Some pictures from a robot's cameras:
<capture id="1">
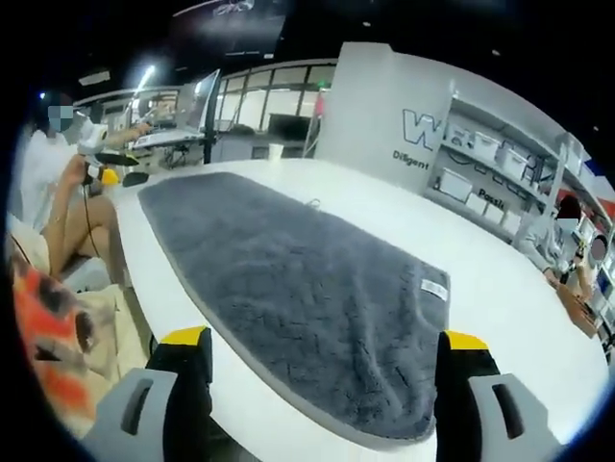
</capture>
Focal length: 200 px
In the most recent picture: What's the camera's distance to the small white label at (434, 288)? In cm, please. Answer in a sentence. The small white label at (434, 288) lies at roughly 28.9 centimeters from the camera.
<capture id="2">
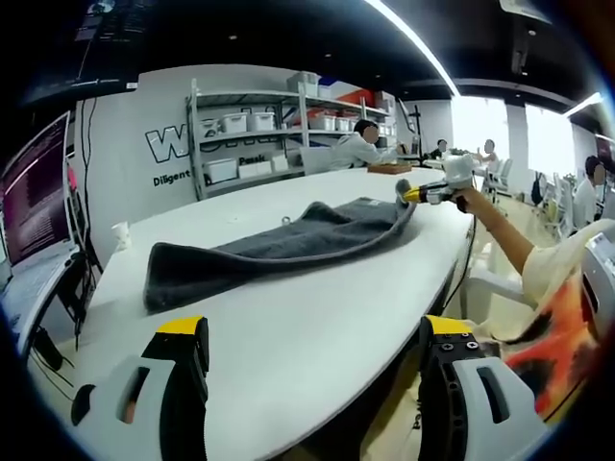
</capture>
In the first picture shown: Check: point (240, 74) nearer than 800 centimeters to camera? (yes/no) Yes
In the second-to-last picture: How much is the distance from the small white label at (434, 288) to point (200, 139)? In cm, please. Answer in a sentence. Taking depth into account, the small white label at (434, 288) and point (200, 139) are 78.7 centimeters apart.
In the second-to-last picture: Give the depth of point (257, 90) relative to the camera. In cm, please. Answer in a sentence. The picture puts point (257, 90) at a depth of 356.5 centimeters.
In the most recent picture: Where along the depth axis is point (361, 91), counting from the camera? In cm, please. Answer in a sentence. Seen from the camera, point (361, 91) lies at a depth of 401.0 centimeters.
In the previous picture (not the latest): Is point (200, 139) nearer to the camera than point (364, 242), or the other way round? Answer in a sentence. Comparing point (364, 242) and point (200, 139), the smaller distance from the camera belongs to point (364, 242).
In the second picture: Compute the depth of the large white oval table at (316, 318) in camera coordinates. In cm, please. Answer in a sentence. The large white oval table at (316, 318) sits 23.3 centimeters from the camera.
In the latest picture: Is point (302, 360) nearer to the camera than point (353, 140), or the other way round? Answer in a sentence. When point (353, 140) and point (302, 360) are compared by distance to the camera, the closer is point (302, 360).
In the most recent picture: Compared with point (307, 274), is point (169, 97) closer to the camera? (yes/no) No
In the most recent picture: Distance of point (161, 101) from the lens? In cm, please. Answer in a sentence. Seen from the camera, point (161, 101) lies at a depth of 169.1 centimeters.
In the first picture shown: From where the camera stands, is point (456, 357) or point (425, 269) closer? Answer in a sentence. Looking at point (456, 357) and point (425, 269), what sits nearer the lens is point (456, 357).
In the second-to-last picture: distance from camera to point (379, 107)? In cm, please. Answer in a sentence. The distance from the camera to point (379, 107) comes out to 224.8 centimeters.
